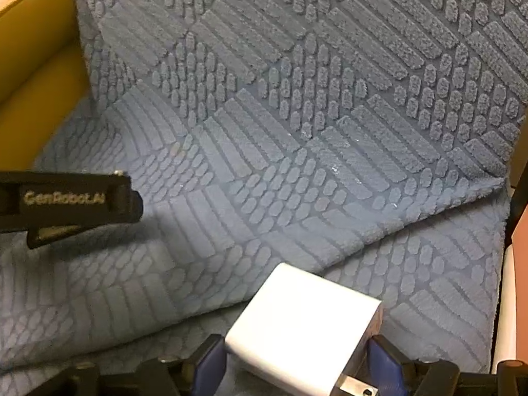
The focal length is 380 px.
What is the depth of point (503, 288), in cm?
20.5
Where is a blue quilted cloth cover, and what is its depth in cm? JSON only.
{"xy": [315, 101], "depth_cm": 23.9}
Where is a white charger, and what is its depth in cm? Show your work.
Location: (304, 331)
Opposite edges: (291, 393), (335, 283)
Size in the image = sqrt((335 - 291)**2 + (393 - 283)**2) = 118 px
True size ~ 4.4 cm
Depth = focal length * true size / size in the image = 380 * 4.4 / 118 = 14.2 cm
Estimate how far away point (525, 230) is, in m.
0.196
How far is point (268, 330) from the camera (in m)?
0.136
